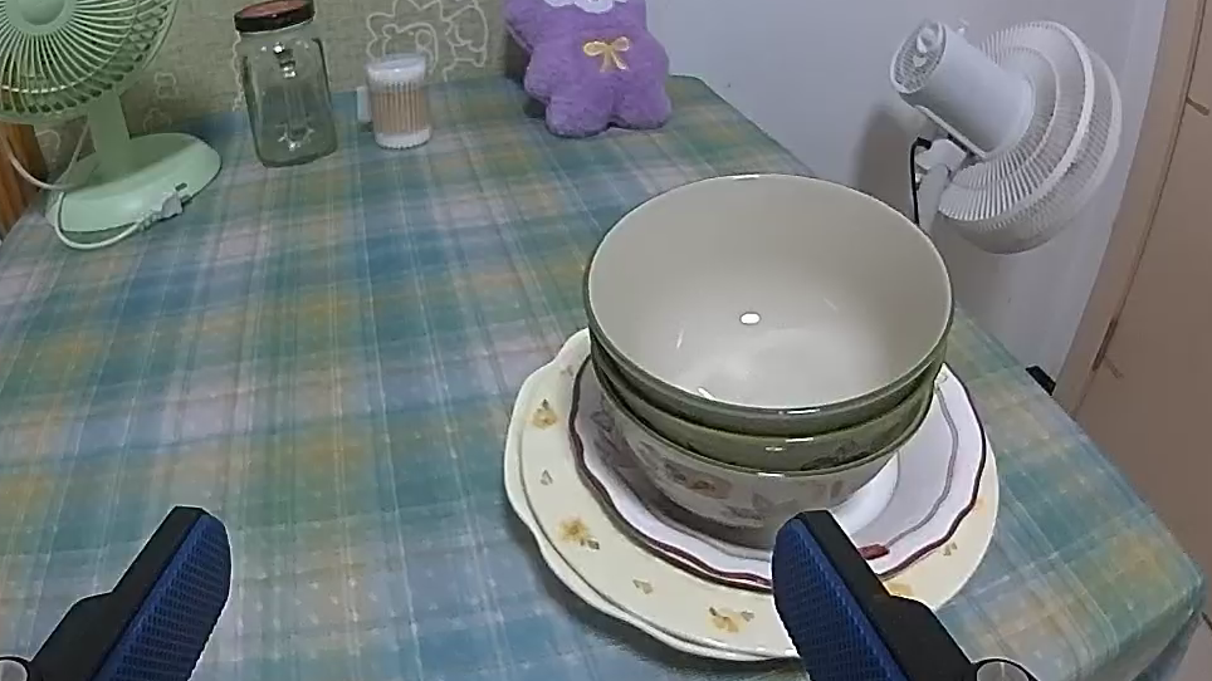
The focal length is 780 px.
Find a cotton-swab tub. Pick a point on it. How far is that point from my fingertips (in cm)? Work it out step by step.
Where the fingertips would meet: pixel (504, 520), depth ≈ 12.9 cm
Cotton-swab tub: pixel (399, 103), depth ≈ 66.5 cm
Forward = object depth - fingertip depth = 66.5 - 12.9 = 53.6 cm
Right of the fingertips ≈ -8.8 cm
Down from the fingertips ≈ -21.6 cm
Distance = √(forward² + right² + down²) = √(53.6² + (-8.8)² + (-21.6)²) = 58.5 cm
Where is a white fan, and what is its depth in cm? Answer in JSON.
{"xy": [1008, 128], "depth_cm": 71.0}
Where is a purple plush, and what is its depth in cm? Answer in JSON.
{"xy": [594, 34], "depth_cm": 66.6}
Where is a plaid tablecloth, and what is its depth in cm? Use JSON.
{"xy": [317, 329], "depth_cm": 46.4}
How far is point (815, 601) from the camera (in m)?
0.10
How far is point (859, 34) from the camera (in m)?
0.85
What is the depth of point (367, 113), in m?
0.75
